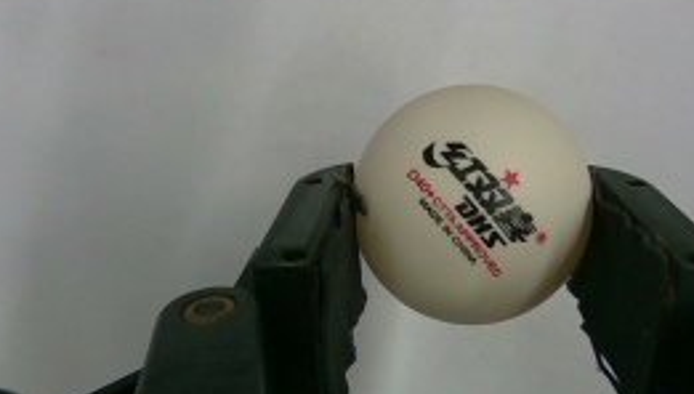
**Question:** Who is nearer to the camera, the point at 296,254 or the point at 386,379?
**Answer:** The point at 296,254

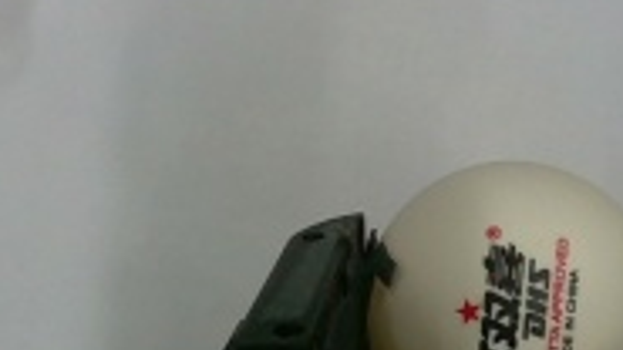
**Question:** Who is nearer to the camera, the white table tennis ball near 513,307 or the point at 126,240?
**Answer:** The white table tennis ball near 513,307

